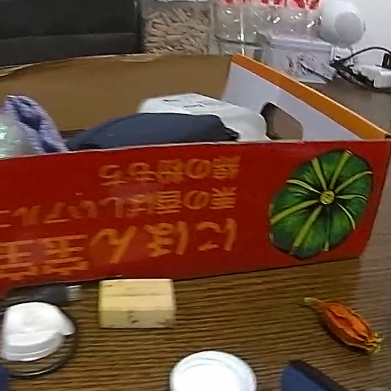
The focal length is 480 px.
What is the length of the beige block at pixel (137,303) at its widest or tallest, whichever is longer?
3.3 centimetres
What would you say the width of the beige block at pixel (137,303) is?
2.2 centimetres
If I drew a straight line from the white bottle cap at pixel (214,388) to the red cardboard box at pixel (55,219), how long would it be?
9.3 centimetres
